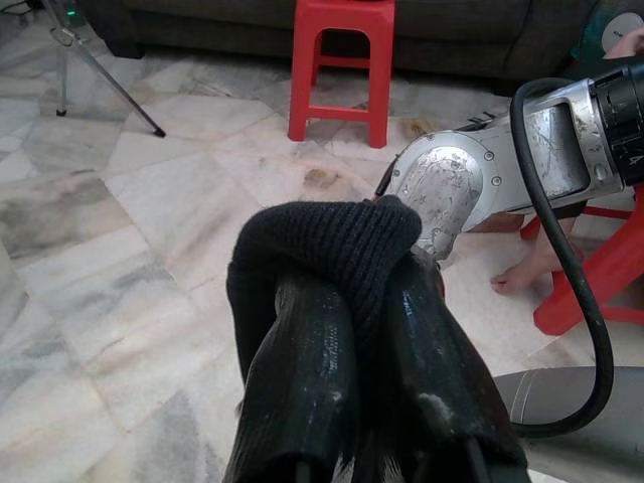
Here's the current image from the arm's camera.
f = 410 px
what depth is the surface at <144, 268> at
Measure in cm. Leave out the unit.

105.1

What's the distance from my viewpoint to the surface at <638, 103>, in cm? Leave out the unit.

20.0

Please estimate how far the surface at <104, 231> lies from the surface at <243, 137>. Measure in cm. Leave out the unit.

53.2

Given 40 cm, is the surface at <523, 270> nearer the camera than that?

Nope.

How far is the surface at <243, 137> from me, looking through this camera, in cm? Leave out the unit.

136.3

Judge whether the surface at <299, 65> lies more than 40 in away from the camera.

Yep.

